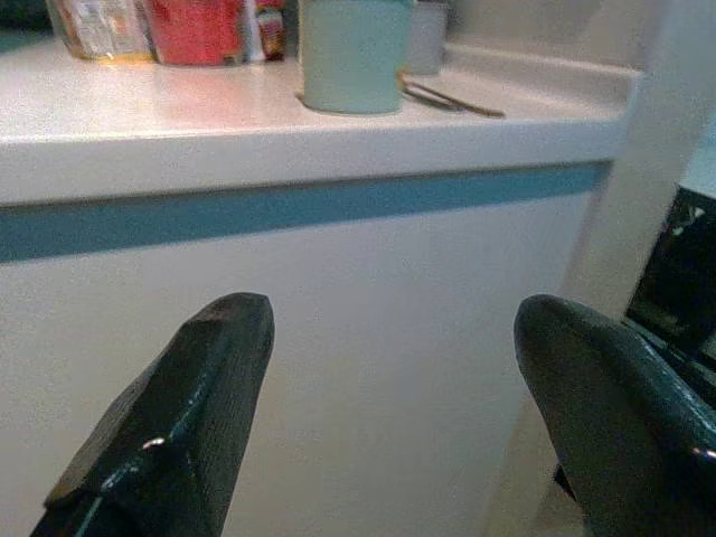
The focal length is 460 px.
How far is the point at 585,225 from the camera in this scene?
455mm

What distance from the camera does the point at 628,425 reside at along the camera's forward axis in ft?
0.211

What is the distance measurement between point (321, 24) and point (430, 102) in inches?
4.90

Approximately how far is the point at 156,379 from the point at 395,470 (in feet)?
1.868

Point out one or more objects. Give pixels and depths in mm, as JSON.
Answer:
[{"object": "green cup", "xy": [352, 57], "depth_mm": 318}]

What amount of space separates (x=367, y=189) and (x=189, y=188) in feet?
0.427

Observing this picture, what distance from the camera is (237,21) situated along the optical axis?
0.568 metres

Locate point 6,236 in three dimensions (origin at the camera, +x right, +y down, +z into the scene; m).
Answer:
(-0.214, -0.015, 0.269)

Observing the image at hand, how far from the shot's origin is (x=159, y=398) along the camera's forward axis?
6.2 centimetres

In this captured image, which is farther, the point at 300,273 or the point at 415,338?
the point at 415,338

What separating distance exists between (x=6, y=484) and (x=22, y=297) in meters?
0.190

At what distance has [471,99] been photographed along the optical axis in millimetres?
432

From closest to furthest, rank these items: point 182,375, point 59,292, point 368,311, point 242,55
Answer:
point 182,375 < point 59,292 < point 368,311 < point 242,55

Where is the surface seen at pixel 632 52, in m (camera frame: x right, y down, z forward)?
(0.229, -0.177, 0.378)

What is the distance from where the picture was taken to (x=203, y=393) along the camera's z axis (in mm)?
63

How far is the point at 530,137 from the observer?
0.359 metres

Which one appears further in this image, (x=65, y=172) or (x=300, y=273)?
(x=300, y=273)

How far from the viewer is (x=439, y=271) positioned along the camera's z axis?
0.418 m
